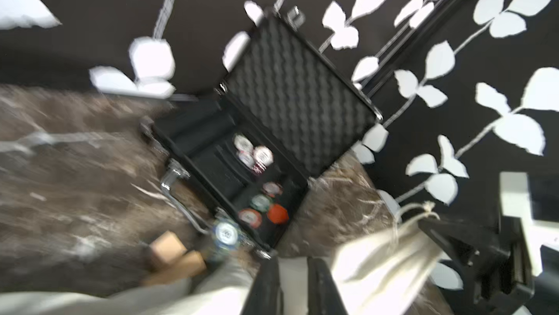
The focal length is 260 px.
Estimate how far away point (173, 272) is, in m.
0.340
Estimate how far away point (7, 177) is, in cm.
31.5
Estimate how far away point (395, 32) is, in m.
0.774
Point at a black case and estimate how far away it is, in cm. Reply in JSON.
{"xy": [282, 100], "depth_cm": 56.9}
